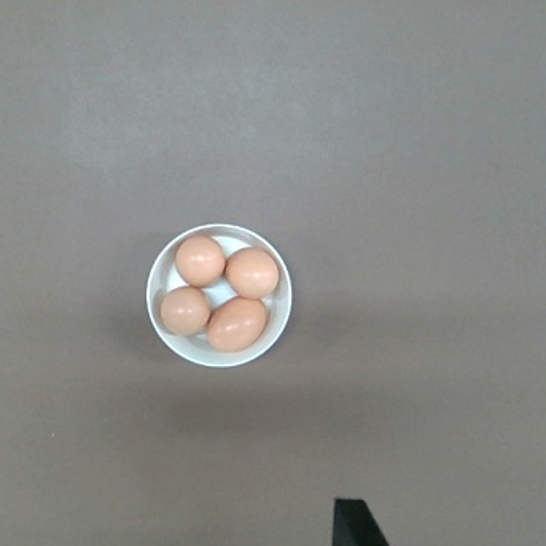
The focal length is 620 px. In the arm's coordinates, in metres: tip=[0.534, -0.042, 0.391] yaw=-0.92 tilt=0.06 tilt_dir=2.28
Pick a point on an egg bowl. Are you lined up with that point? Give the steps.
Egg bowl: at (231, 236)
Going straight down, the gripper lands at: (207, 307)
Offset right in the picture: about 0.020 m
Offset up in the picture: about 0.058 m
Picture right, in the arm's axes = (cos(yaw), sin(yaw)) = (cos(-0.92), sin(-0.92)) = (0.606, -0.796)
Picture up, in the arm's axes = (-sin(yaw), cos(yaw)) = (0.796, 0.606)
Move = offset right * picture right + offset up * picture up = 0.020 * (0.606, -0.796) + 0.058 * (0.796, 0.606) = (0.058, 0.019) m
Target = tip + move = (0.534, -0.042) + (0.058, 0.019) = (0.592, -0.023) m
Length of the move = sqrt(0.058^2 + 0.019^2) = 0.061 m
Lined up (within 0.02 m)? 0.061 >= 0.02, so no
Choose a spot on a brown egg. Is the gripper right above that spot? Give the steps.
Brown egg: at (237, 322)
Going straight down, the gripper lands at: (207, 307)
Offset right in the picture: about 0.025 m
Offset up in the picture: about -0.012 m
Picture right, in the arm's axes = (cos(yaw), sin(yaw)) = (cos(-0.92), sin(-0.92)) = (0.606, -0.796)
Picture up, in the arm's axes = (-sin(yaw), cos(yaw)) = (0.796, 0.606)
Move = offset right * picture right + offset up * picture up = 0.025 * (0.606, -0.796) + (-0.012) * (0.796, 0.606) = (0.006, -0.027) m
Target = tip + move = (0.534, -0.042) + (0.006, -0.027) = (0.540, -0.069) m
Length of the move = sqrt(0.006^2 + (-0.027)^2) = 0.028 m
Lined up (within 0.02 m)? 0.028 >= 0.02, so no
